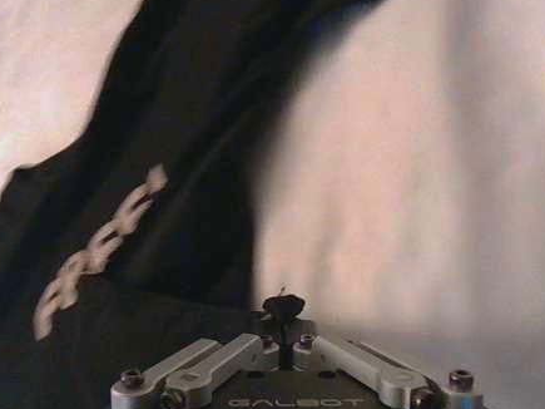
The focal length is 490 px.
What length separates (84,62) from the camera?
608 mm

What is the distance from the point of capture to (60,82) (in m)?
0.626

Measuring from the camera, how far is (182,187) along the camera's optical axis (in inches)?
13.66

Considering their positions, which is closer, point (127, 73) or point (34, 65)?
point (127, 73)

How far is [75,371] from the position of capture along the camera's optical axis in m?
0.347

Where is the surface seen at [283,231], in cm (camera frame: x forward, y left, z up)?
(29.8, -0.7, -1.7)

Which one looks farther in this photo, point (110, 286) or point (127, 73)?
point (127, 73)

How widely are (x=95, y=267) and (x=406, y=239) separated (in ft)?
0.850

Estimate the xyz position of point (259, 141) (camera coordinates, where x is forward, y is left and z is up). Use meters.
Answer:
(0.340, 0.009, 0.043)

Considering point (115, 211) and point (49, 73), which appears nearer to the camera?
point (115, 211)

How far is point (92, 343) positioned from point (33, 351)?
8.5 cm

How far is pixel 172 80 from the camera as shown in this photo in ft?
1.388

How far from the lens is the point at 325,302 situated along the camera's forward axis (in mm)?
263

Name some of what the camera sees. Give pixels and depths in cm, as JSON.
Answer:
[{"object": "shirt", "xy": [149, 223], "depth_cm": 36.7}]

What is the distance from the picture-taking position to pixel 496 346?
20.8cm

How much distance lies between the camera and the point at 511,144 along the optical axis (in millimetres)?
241

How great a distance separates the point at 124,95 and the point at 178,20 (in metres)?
0.084

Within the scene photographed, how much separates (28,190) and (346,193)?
385 millimetres
